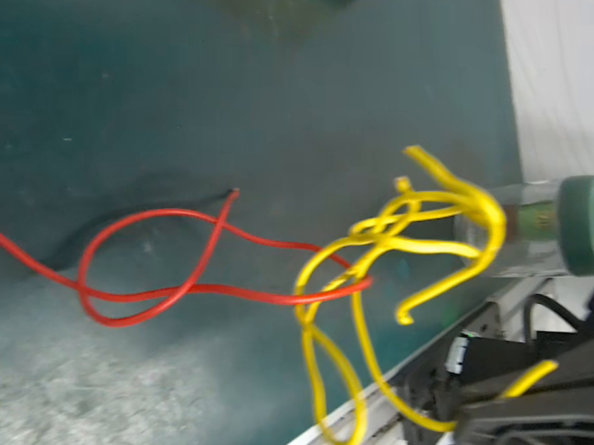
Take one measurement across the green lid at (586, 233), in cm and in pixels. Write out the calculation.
Actual size ≈ 7.8 cm
Edges: (585, 175), (588, 274)
Apparent size = √((588 − 585)² + (274 − 175)²) = 99 px
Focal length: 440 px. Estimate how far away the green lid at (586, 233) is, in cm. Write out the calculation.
Depth = focal length × actual size ÷ apparent size = 440 × 7.8 ÷ 99 = 34.7 cm
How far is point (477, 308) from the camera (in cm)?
47.3
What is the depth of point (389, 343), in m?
0.370
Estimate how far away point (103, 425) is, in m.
0.217
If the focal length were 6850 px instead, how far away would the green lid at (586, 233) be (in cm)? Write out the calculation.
Depth = focal length × actual size ÷ apparent size = 6850 × 7.8 ÷ 99 = 539.7 cm
